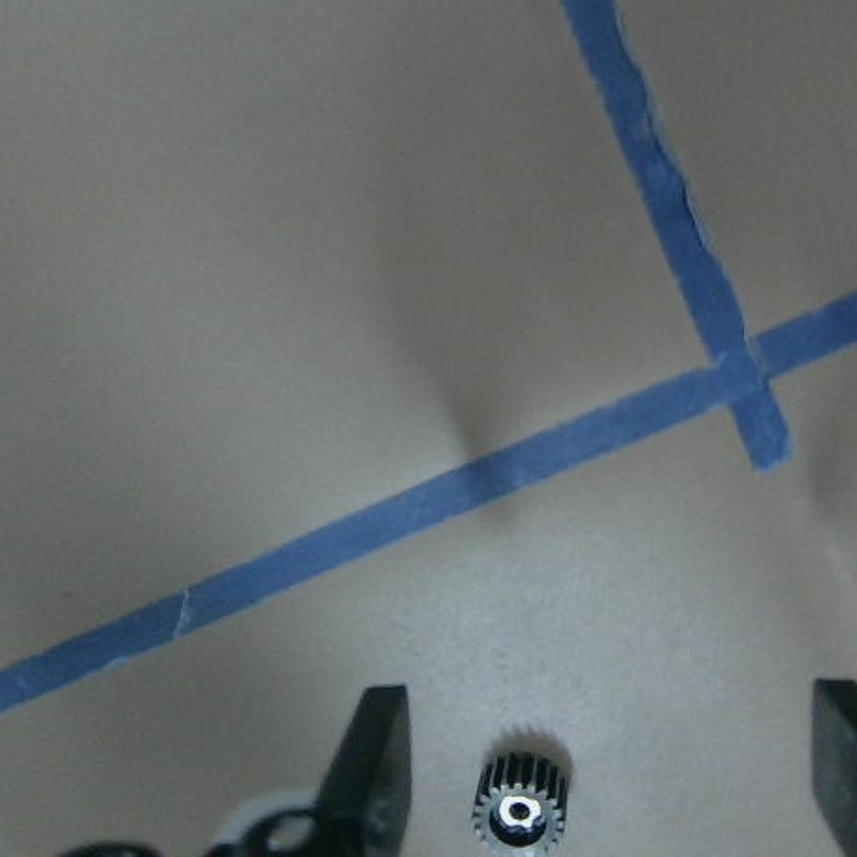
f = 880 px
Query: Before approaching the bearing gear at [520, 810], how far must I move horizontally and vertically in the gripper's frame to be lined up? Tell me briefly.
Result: Move 17 millimeters left and 44 millimeters down.
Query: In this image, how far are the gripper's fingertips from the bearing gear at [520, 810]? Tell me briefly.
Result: 65 millimeters from the fingertips.
